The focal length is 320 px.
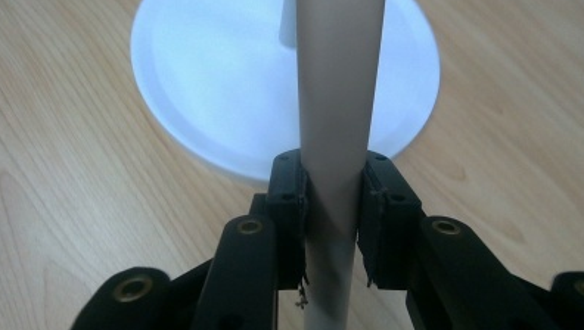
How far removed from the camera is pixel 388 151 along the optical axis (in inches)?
7.66

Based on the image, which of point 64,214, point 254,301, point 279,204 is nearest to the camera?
point 254,301

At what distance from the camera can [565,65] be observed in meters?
0.251

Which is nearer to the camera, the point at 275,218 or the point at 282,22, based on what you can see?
the point at 275,218

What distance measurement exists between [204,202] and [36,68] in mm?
139

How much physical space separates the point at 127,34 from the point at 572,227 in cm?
32.0

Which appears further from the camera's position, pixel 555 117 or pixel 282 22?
pixel 555 117

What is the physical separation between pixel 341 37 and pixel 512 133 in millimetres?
215

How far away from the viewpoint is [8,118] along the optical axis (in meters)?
0.188

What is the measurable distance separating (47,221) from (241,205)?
101 mm

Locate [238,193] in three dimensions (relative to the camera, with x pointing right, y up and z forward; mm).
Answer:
(-31, -17, 187)

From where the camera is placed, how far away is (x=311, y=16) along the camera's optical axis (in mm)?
65

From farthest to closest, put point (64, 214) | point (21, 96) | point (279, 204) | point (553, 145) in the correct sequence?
point (553, 145) > point (21, 96) > point (64, 214) > point (279, 204)

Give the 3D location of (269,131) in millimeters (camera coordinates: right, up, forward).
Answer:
(-14, 20, 193)

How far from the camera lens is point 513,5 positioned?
27.0 centimetres

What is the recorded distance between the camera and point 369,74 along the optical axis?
0.071 m

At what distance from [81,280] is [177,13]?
6.74 inches

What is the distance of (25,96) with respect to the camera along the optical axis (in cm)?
19.4

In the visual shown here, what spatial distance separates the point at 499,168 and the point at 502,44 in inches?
4.37

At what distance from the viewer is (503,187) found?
20.7 cm

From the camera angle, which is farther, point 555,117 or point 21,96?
point 555,117

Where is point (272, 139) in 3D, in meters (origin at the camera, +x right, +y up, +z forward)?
(-0.012, 0.015, 0.191)

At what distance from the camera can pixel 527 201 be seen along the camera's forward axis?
205mm
